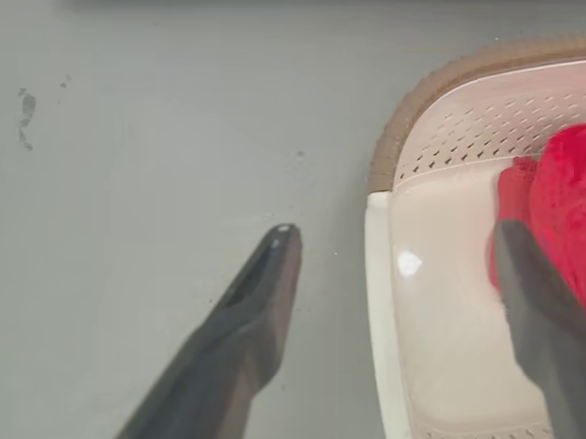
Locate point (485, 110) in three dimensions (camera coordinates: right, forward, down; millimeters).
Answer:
(108, 264, -63)

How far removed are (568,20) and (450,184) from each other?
19.0 centimetres

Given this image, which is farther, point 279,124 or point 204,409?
point 279,124

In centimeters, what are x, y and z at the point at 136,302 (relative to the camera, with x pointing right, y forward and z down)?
(-10.7, 37.9, 5.8)

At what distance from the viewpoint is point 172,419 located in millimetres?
69

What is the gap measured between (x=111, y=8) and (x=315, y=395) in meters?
0.327

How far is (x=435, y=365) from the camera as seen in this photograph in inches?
14.06

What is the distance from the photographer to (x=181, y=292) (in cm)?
37.9

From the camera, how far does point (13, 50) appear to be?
40.4cm

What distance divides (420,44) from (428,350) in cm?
24.5

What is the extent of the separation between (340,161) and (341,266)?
82 mm

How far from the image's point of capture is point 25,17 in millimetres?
406

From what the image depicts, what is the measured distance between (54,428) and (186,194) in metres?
0.178

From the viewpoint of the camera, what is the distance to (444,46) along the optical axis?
38.6 centimetres

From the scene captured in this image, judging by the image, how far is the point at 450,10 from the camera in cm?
39.0

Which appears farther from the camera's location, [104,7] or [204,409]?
[104,7]

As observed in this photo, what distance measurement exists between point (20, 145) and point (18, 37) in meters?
0.081

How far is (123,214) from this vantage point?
15.27 inches

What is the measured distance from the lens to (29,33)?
405 millimetres

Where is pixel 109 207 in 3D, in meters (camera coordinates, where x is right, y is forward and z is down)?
(-0.128, 0.389, -0.009)

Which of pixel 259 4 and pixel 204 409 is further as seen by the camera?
pixel 259 4
